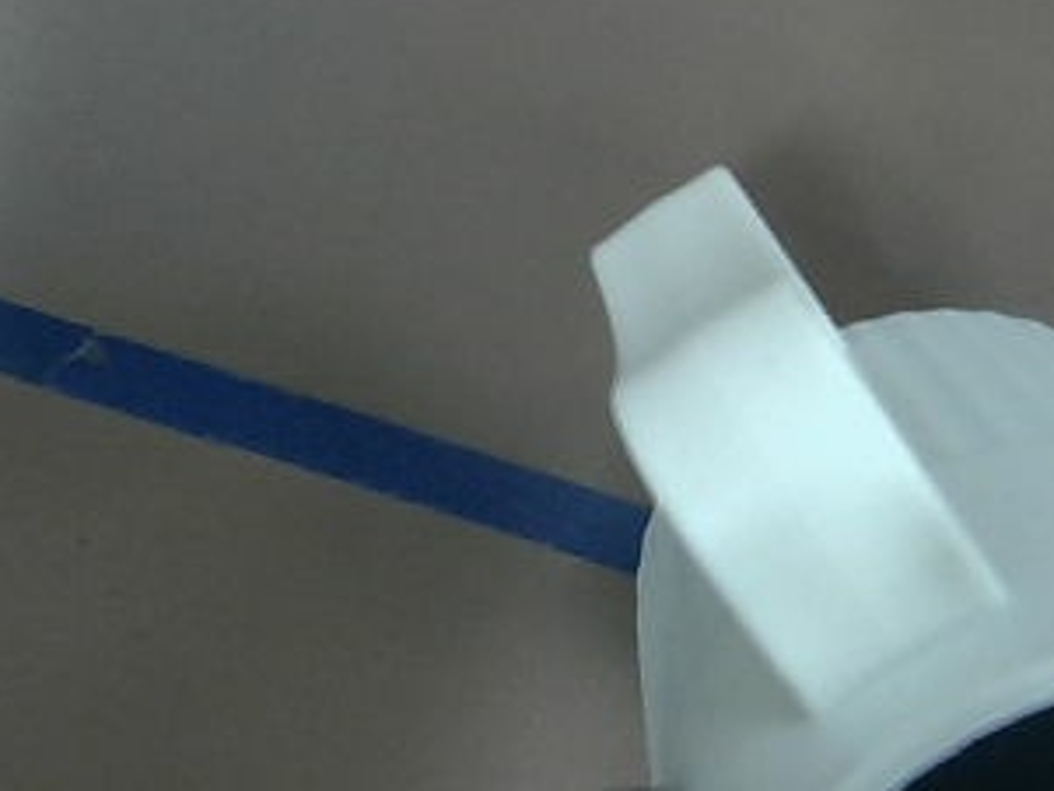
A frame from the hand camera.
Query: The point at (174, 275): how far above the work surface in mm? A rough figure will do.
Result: 0
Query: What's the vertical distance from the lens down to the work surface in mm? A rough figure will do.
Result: 223
